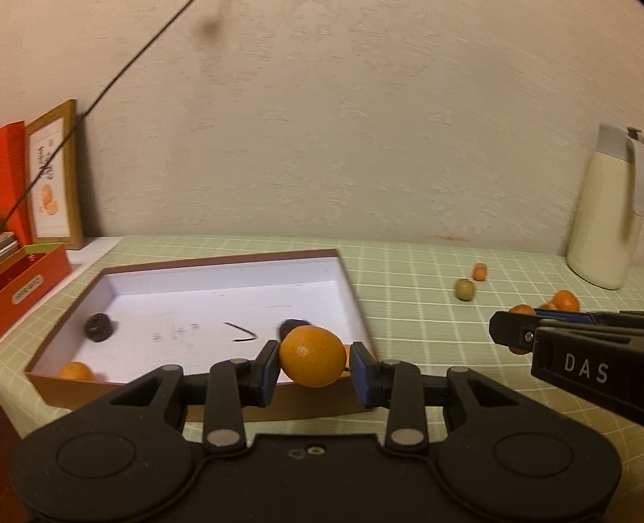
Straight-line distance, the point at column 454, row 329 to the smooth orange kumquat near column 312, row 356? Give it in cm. 22.9
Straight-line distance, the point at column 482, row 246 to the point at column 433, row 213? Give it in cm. 11.3
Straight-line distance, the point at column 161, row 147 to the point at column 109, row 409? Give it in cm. 58.0
